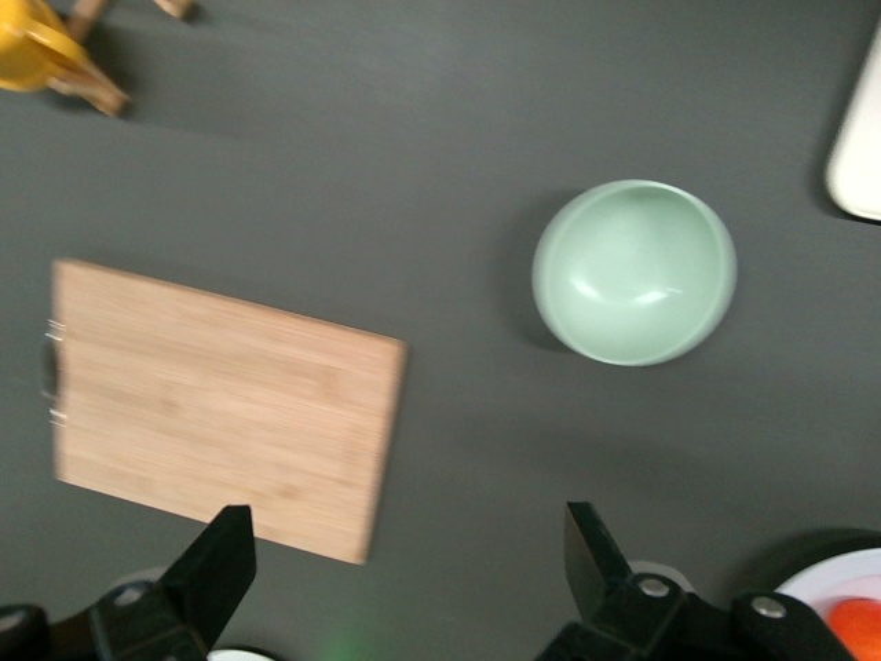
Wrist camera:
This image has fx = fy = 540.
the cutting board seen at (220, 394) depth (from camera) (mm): 503
